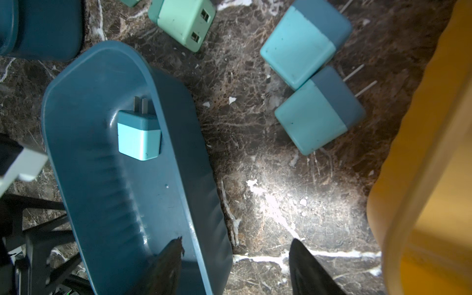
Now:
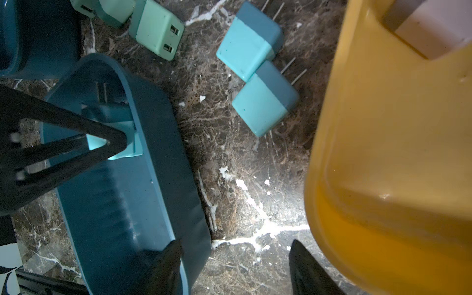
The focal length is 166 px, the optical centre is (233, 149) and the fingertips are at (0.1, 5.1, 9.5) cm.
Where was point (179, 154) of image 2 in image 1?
[204, 161]
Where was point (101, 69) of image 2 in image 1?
[118, 60]
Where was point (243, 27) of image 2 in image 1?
[303, 21]
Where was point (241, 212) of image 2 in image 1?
[268, 230]
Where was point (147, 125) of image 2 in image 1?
[173, 129]
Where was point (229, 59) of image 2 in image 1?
[278, 59]
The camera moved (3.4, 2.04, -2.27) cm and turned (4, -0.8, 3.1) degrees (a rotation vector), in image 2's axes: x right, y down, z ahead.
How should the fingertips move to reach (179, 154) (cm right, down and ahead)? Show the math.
Same point in image 1: (204, 161)
Lens distortion: small
Corrected for the turn = (204, 161) rotated by (-4, 0.8, -3.1) degrees = (207, 174)
Disparity in x = 207 - 179 = 28 px
Pixels from centre = 207 - 233 = -26 px
Depth = (focal length × move right - pixels from centre × move ahead) / disparity = (166 × 3.4 - (-26) × (-2.27)) / 28 = (564.4 - 59.02) / 28 = 505.38 / 28 = 18.0 cm
Right of the camera ≈ -5.8 cm
Down from the camera ≈ 0.4 cm
Offset = (right, down, depth) - fingertips = (-5.8, 0.4, 18.0) - (0.1, 5.1, 9.5) = (-5.9, -4.7, 8.5) cm
Between the fingers? no
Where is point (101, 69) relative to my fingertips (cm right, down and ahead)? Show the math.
Same point in image 1: (118, 60)
Lens distortion: small
Corrected for the turn = (118, 60) rotated by (-4, 0.8, -3.1) degrees = (121, 81)
Disparity in x = 121 - 101 = 20 px
Pixels from centre = 121 - 233 = -112 px
Depth = (focal length × move right - pixels from centre × move ahead) / disparity = (166 × 3.4 - (-112) × (-2.27)) / 20 = (564.4 - 254.24) / 20 = 310.16 / 20 = 15.5 cm
Right of the camera ≈ -12.4 cm
Down from the camera ≈ -7.1 cm
Offset = (right, down, depth) - fingertips = (-12.4, -7.1, 15.5) - (0.1, 5.1, 9.5) = (-12.5, -12.2, 6.0) cm
Between the fingers? no
